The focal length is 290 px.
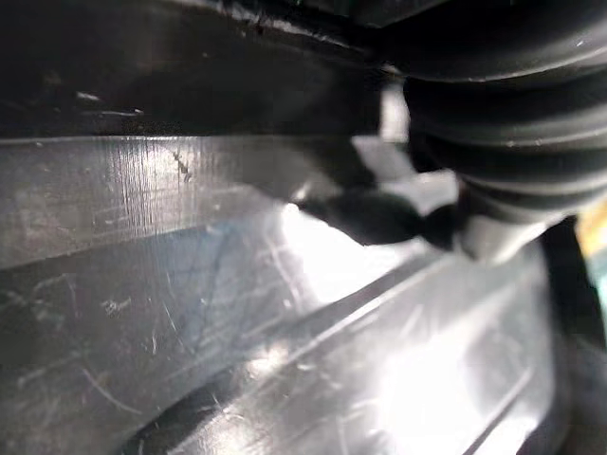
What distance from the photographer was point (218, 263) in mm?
64

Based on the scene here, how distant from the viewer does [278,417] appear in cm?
7.1

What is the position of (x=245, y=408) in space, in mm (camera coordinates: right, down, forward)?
(-15, 40, 67)

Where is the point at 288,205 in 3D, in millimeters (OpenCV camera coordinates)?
(-6, -9, 78)

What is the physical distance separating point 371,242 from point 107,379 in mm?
71

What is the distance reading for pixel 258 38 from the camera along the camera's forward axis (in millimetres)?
60

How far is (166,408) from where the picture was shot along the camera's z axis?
5.8 centimetres

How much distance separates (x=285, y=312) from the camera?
73 millimetres

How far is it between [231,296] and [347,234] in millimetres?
38

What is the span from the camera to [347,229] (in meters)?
0.086

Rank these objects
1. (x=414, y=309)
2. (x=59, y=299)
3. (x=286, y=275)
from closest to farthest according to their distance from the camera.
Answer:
(x=59, y=299) < (x=286, y=275) < (x=414, y=309)

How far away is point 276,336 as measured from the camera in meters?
0.071

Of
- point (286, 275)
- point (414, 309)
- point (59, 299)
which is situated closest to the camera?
point (59, 299)

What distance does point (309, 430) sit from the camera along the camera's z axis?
0.075 m

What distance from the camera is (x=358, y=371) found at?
8.4 centimetres

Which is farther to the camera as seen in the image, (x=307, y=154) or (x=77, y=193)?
(x=307, y=154)

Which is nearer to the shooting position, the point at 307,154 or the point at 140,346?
the point at 140,346

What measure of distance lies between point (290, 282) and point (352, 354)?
30 mm

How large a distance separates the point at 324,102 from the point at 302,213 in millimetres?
29

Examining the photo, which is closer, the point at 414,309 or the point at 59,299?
the point at 59,299

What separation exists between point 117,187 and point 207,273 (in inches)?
0.93

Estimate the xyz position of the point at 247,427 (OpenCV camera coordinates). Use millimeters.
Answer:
(-15, 44, 67)

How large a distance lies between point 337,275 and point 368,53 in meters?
0.060
